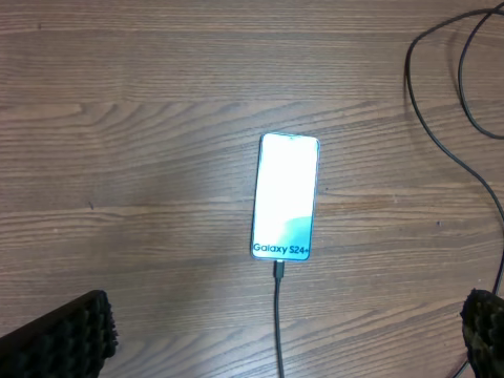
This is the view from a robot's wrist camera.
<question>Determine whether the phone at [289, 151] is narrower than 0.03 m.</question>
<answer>no</answer>
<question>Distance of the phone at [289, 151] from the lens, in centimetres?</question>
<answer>around 43.6 cm</answer>
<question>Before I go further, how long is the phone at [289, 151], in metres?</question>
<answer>around 0.158 m</answer>
